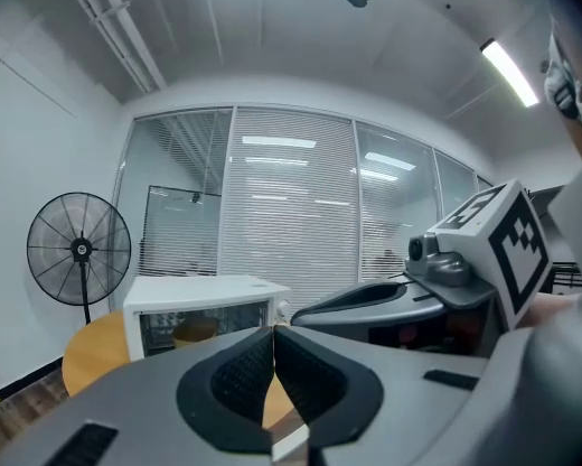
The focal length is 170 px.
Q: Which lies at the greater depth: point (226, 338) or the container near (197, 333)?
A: Looks like the container near (197, 333).
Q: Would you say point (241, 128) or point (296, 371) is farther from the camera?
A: Point (241, 128), it's more distant.
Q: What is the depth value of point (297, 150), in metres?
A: Maybe 1.31 m.
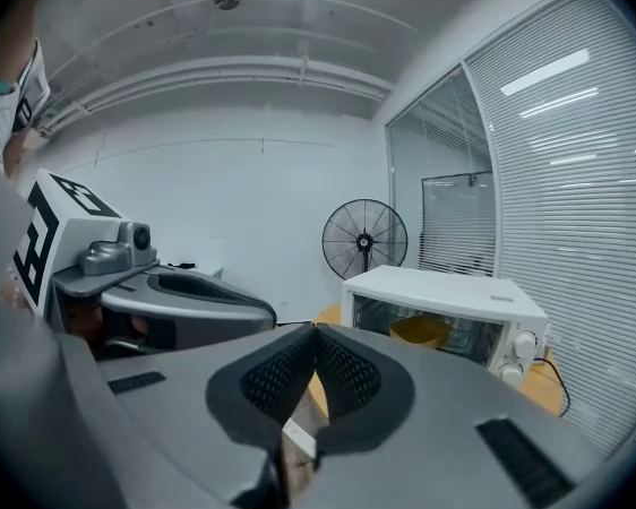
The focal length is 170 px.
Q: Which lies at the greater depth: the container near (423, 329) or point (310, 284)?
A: Looks like point (310, 284).
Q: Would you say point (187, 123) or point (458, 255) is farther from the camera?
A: Point (187, 123), it's more distant.
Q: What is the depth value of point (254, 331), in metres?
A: Maybe 0.10 m.
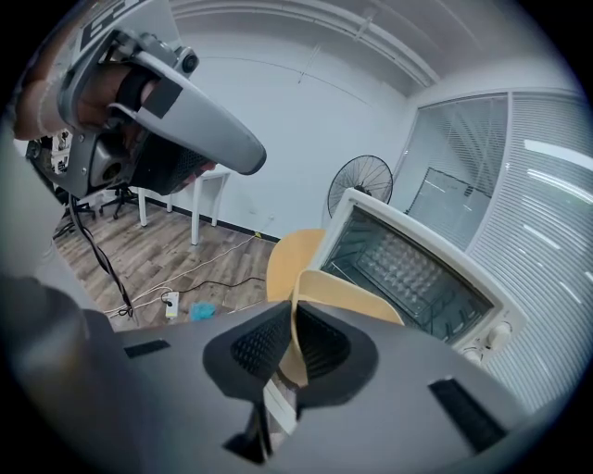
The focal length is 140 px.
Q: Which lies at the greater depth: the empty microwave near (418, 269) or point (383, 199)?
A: Looks like point (383, 199).
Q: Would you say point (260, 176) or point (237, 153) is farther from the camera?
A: Point (260, 176), it's more distant.
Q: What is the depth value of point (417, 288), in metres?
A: Maybe 0.34 m.
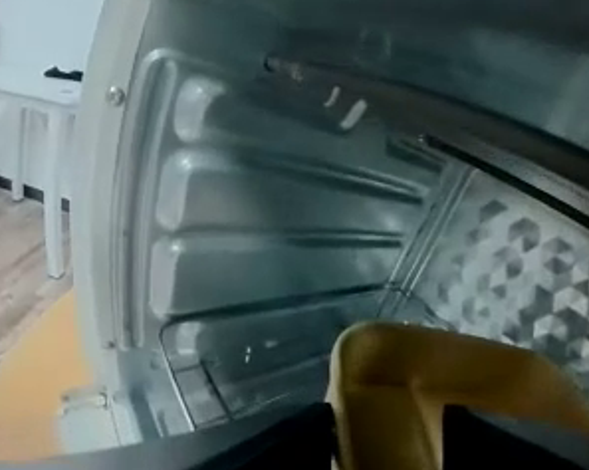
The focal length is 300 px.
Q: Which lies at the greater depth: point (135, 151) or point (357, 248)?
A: Looks like point (357, 248).
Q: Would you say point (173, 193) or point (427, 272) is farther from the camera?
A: Point (427, 272), it's more distant.
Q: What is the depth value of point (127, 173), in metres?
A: Maybe 0.12 m.
